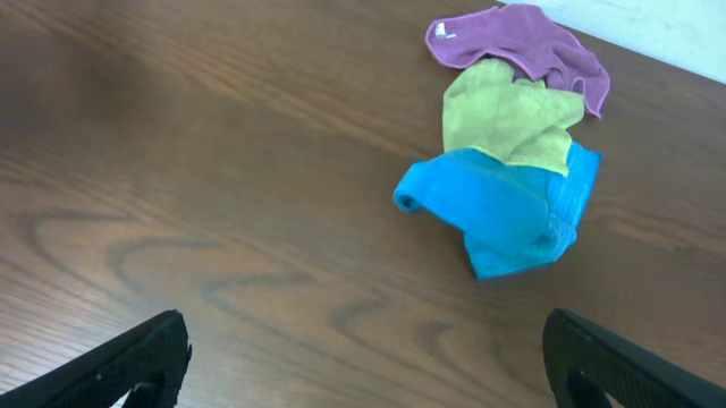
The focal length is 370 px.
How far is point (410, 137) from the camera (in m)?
0.480
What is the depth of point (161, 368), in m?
0.086
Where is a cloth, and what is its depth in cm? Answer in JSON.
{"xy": [511, 33], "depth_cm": 55.1}
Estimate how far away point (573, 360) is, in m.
0.079
